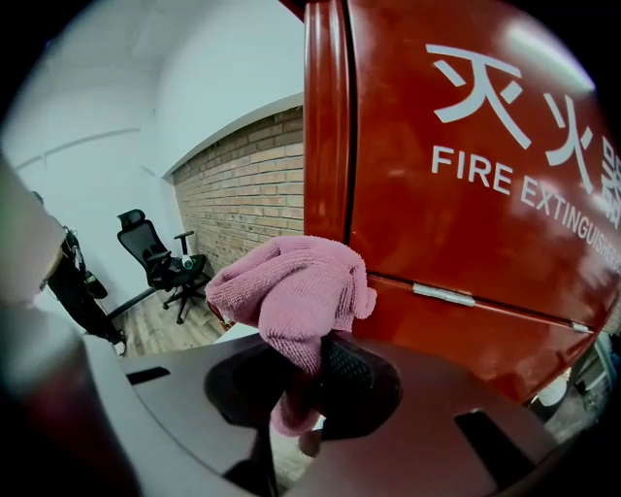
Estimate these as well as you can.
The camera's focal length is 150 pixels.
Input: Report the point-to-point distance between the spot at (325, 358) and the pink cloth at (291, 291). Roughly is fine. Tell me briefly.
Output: About 0.05m apart.
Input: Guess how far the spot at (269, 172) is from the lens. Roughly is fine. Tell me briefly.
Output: I'd say 0.67m.
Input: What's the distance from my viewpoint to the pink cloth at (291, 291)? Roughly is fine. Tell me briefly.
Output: 0.08m, roughly.
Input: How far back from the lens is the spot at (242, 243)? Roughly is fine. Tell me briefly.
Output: Maybe 1.02m.
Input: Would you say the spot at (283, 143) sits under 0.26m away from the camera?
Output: no
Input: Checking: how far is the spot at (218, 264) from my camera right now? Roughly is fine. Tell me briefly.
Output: Roughly 1.39m.
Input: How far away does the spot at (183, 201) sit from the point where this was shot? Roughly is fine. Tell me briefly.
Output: I'd say 1.33m.
